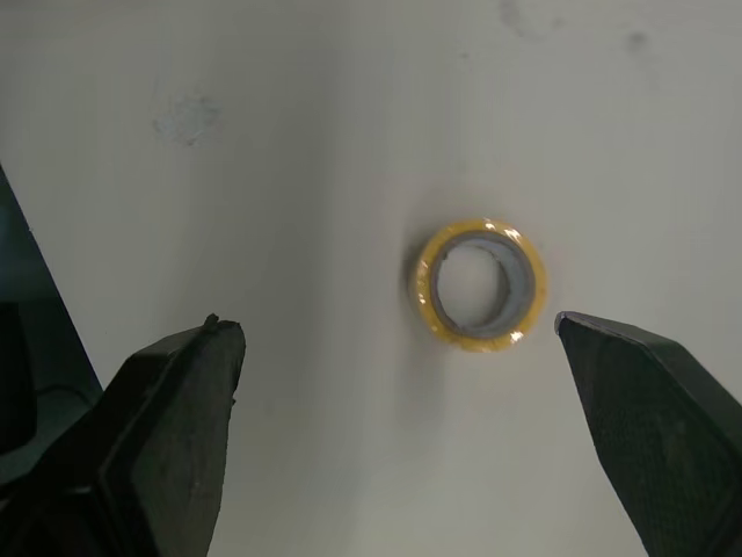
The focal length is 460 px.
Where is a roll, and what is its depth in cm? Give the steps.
Location: (478, 286)
Edge pixels: (450, 342), (509, 225)
Apparent span = sqrt((509 - 450)**2 + (342 - 225)**2) = 131 px
Actual span ~ 4.4 cm
Distance = focal length * actual span / apparent span = 460 * 4.4 / 131 = 15.5 cm
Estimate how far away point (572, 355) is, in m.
0.094
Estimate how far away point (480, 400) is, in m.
0.155
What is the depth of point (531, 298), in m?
0.151
